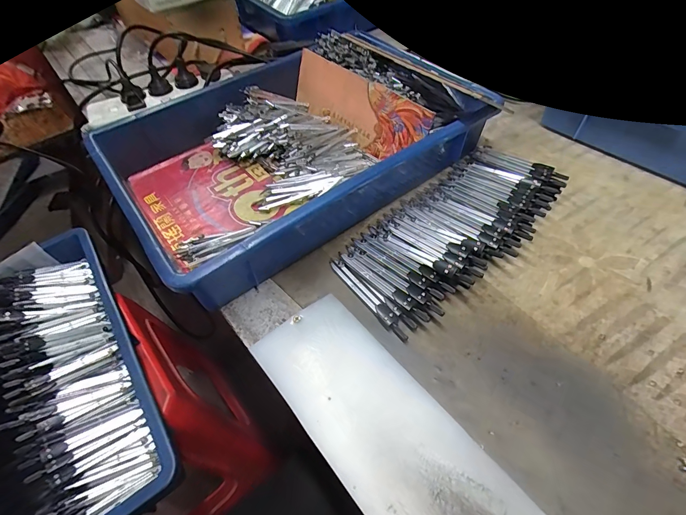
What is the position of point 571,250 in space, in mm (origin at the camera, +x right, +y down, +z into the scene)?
(244, -7, 382)

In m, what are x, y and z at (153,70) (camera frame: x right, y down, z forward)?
(-0.265, -0.262, 0.503)

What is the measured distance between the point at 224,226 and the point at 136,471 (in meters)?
0.276

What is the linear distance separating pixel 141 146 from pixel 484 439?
0.482 meters

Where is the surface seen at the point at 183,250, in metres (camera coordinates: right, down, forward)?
(-0.171, -0.008, 0.385)

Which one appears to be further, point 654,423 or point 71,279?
point 71,279

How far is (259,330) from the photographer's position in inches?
13.35

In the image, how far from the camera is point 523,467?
265 millimetres

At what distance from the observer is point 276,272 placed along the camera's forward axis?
37.5cm

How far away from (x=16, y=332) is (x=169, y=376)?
0.596 feet

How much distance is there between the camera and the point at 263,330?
0.338 metres

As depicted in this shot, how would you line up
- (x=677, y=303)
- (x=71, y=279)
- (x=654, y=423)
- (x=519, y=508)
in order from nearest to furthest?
(x=519, y=508) → (x=654, y=423) → (x=677, y=303) → (x=71, y=279)

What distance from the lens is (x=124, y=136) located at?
423 mm

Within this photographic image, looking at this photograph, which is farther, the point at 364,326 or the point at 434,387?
the point at 364,326

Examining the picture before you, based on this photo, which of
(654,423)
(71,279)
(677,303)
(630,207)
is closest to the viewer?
(654,423)

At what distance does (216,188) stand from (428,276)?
28.1 cm

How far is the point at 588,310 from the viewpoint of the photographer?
34.1 centimetres

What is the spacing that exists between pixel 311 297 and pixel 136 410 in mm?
256

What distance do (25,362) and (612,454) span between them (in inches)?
22.94

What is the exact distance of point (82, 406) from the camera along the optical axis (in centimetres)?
40.4

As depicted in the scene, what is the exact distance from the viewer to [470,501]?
24.6 cm

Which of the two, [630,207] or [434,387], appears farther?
[630,207]

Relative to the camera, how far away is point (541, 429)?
28.0cm
